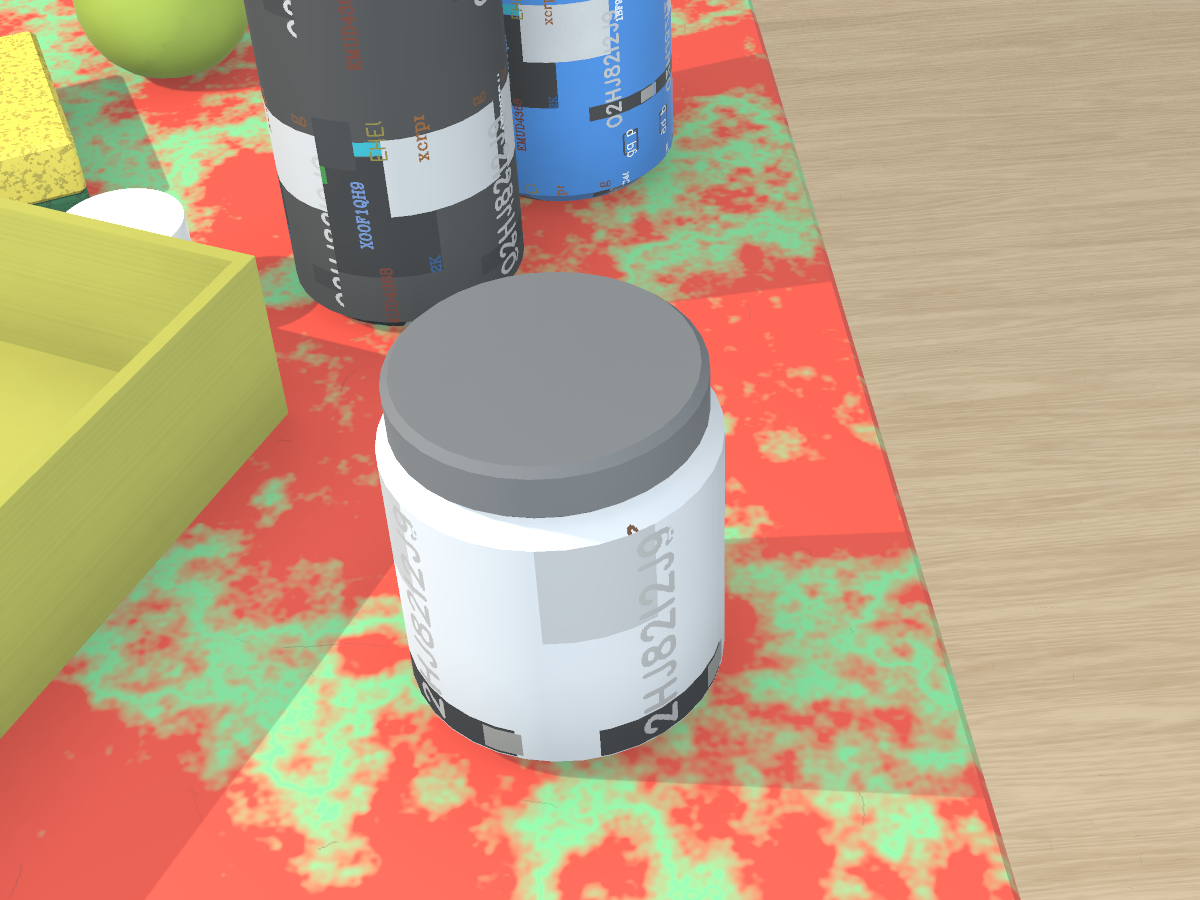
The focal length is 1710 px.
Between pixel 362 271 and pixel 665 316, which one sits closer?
pixel 665 316

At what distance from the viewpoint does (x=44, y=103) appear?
633 mm

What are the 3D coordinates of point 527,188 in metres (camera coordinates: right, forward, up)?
(-0.026, 0.612, 0.093)

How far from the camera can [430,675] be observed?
421 millimetres

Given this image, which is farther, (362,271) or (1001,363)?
(1001,363)

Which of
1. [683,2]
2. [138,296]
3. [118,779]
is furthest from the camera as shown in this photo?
[683,2]

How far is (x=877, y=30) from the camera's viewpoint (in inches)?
85.67

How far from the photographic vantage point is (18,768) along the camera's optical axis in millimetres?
432

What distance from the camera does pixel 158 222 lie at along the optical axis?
0.556 m

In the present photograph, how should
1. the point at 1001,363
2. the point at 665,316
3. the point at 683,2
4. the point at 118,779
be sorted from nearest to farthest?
the point at 665,316 → the point at 118,779 → the point at 683,2 → the point at 1001,363

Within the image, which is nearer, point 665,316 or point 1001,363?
point 665,316

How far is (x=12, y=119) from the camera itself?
0.625 metres

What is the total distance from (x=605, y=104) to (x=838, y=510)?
183mm

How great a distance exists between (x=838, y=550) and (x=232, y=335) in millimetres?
184

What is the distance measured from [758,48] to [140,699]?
1.274ft

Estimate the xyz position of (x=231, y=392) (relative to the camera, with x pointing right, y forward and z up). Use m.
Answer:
(-0.108, 0.502, 0.017)

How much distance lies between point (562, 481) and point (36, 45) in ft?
1.340

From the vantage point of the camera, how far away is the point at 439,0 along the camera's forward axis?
1.618 feet

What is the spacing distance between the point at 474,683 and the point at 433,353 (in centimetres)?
7.9

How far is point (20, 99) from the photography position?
2.087 ft

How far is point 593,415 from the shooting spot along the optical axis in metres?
0.374

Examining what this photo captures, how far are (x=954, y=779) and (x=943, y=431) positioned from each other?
1.191 m

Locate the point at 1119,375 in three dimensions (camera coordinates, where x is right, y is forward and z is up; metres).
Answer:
(0.495, 1.631, 0.071)
